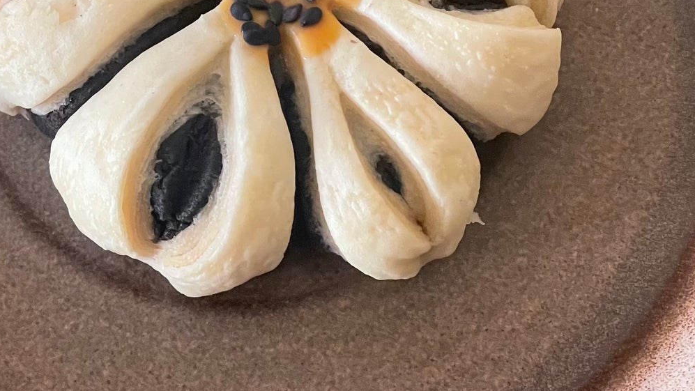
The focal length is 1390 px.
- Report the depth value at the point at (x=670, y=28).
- Depth: 22.4 cm.
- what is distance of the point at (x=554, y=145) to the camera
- 21.9 cm, roughly.
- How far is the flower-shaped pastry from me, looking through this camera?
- 20.3 cm or so.
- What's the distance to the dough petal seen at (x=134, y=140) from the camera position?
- Roughly 19.7 cm.
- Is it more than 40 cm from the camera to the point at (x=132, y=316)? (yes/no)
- No
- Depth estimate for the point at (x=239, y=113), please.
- It's about 19.9 cm away.
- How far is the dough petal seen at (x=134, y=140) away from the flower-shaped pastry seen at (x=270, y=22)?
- It comes to 2.6 cm.
